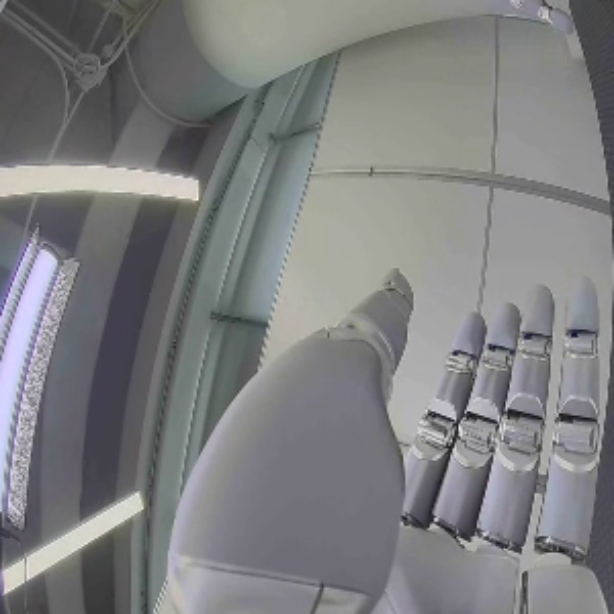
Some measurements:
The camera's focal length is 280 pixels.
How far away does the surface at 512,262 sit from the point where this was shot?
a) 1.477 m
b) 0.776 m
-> b)
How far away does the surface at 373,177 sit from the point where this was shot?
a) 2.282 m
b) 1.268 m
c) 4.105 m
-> b)
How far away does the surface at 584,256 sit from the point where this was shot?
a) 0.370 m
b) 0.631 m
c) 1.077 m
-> b)
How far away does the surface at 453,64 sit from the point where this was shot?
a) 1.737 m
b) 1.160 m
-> b)
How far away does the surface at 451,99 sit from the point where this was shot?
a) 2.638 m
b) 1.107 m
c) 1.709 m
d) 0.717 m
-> b)
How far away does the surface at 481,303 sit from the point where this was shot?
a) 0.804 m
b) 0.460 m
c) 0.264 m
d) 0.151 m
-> a)
